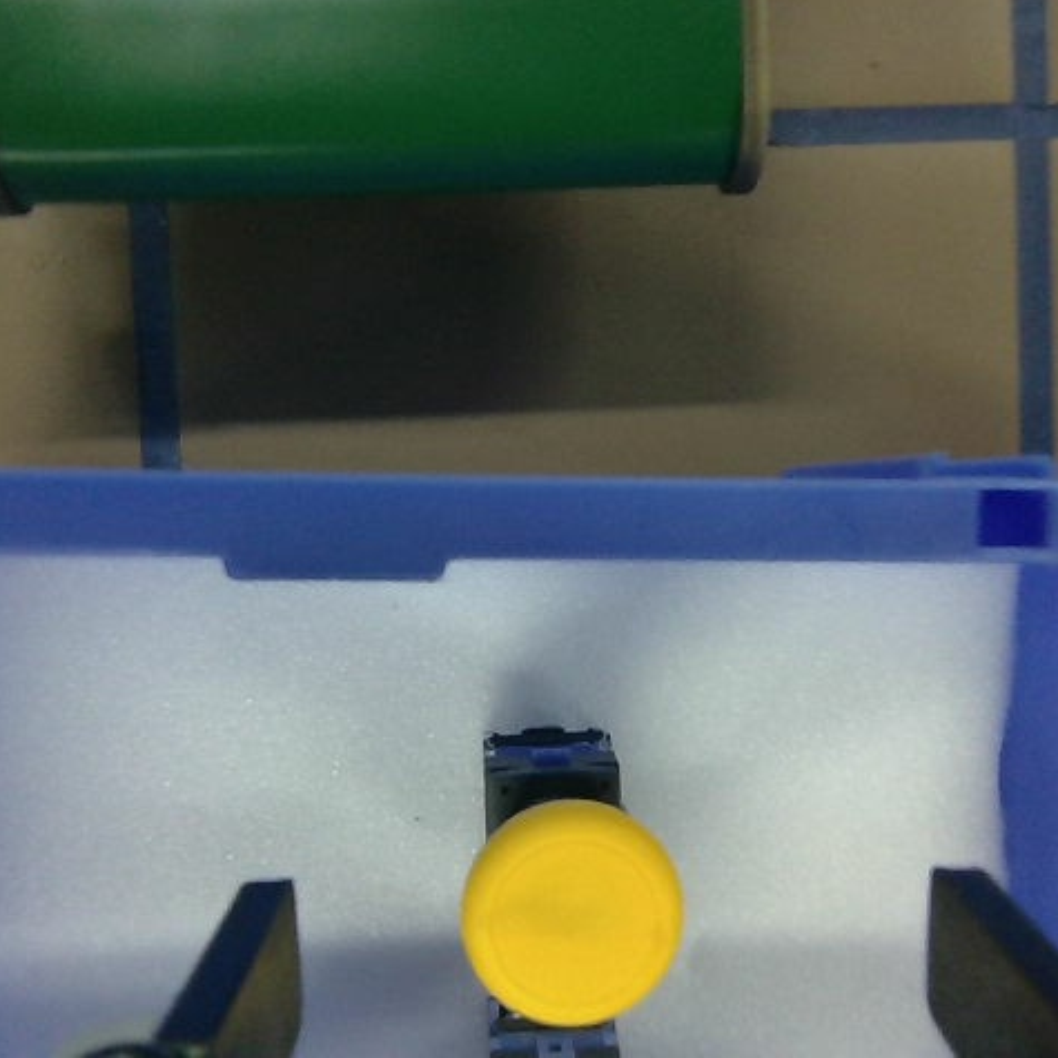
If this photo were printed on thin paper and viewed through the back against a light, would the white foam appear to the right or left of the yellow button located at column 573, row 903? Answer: right
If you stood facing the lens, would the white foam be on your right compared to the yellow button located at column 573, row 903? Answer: yes
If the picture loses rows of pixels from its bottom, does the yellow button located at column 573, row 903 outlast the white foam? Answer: no
